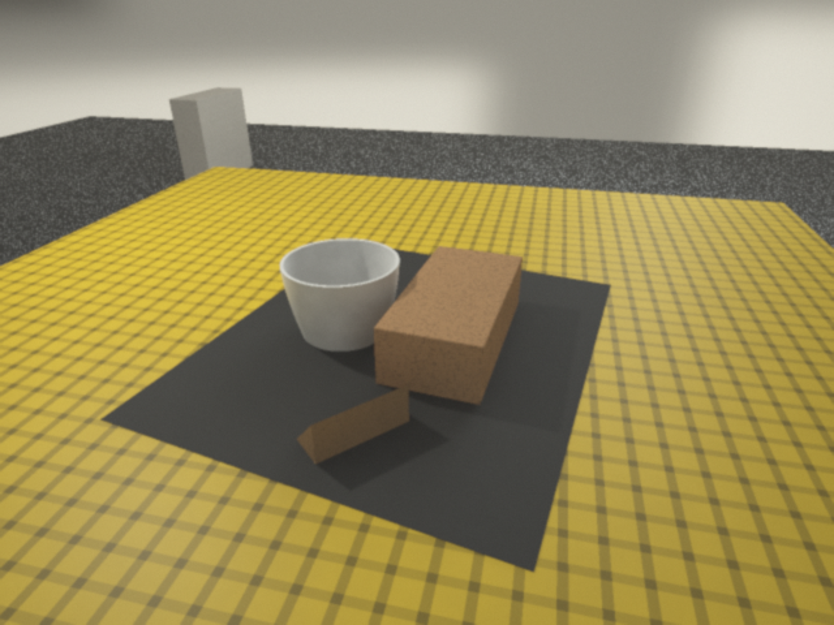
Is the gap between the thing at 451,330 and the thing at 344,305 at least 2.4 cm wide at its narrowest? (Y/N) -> N
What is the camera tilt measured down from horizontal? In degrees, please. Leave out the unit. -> 29
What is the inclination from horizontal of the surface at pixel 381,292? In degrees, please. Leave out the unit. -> 83
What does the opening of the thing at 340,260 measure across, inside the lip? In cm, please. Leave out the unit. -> 11.3
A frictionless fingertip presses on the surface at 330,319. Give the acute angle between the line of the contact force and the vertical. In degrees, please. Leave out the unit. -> 79
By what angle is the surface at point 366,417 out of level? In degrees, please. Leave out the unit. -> 90
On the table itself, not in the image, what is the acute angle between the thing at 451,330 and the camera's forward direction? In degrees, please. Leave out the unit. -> 19
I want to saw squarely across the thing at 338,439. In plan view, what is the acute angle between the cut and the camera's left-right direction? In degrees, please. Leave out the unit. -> 55
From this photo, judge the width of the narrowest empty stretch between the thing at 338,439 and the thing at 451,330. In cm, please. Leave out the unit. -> 1.9
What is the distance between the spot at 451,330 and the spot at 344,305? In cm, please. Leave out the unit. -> 10.8
